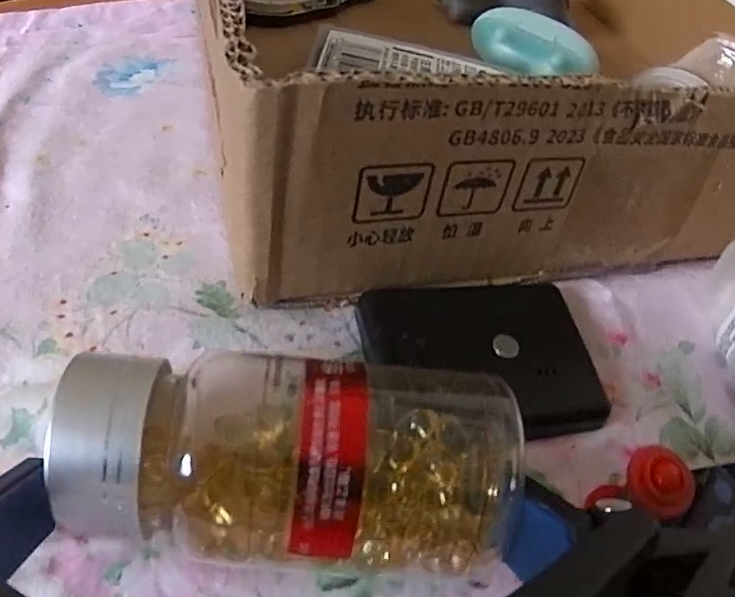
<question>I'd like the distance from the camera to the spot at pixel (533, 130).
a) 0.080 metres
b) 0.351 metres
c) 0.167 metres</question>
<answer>c) 0.167 metres</answer>
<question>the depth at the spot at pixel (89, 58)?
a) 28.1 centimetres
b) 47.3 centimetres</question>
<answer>a) 28.1 centimetres</answer>
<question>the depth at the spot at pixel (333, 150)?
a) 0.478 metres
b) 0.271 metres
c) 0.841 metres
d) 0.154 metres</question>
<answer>d) 0.154 metres</answer>
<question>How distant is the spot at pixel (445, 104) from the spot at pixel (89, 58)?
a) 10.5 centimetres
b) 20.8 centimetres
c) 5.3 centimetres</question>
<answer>b) 20.8 centimetres</answer>
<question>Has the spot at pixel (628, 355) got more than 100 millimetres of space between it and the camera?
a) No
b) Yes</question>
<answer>b) Yes</answer>
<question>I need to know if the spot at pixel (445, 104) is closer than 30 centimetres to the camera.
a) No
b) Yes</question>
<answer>b) Yes</answer>
